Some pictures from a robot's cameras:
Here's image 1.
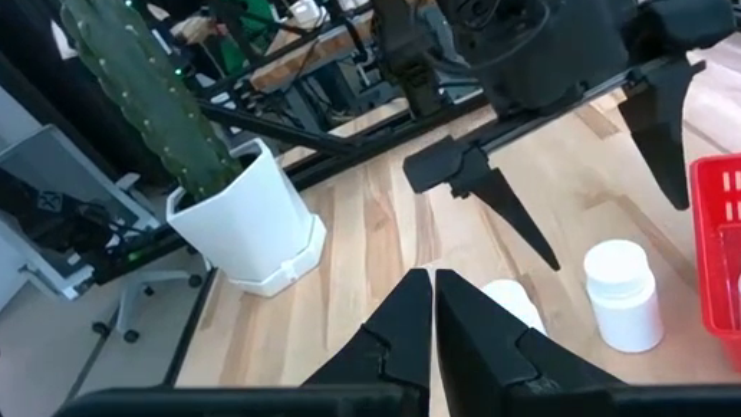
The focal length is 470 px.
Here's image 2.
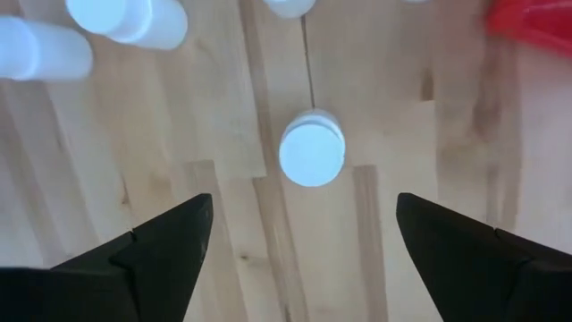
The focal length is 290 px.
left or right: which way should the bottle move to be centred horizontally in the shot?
right
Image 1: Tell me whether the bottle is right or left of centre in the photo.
right
